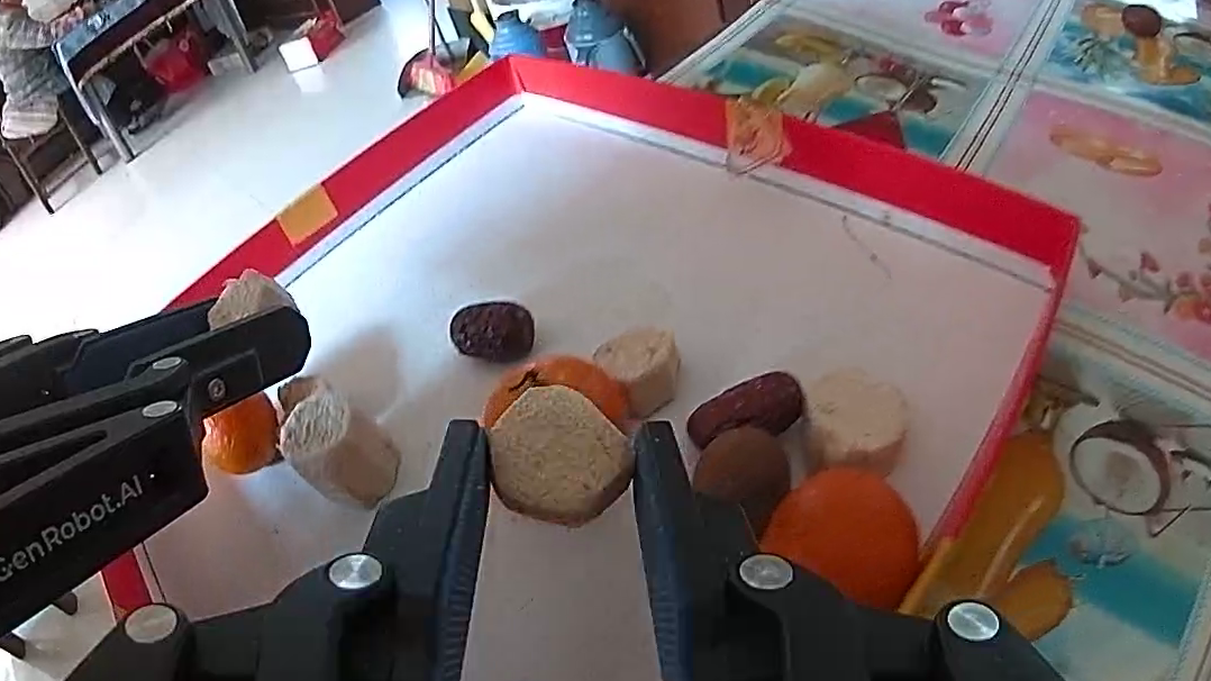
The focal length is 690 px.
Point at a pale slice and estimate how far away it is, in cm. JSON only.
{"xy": [564, 462], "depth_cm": 11.5}
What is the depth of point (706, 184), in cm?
25.5
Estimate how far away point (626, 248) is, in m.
0.240
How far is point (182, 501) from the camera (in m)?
0.093
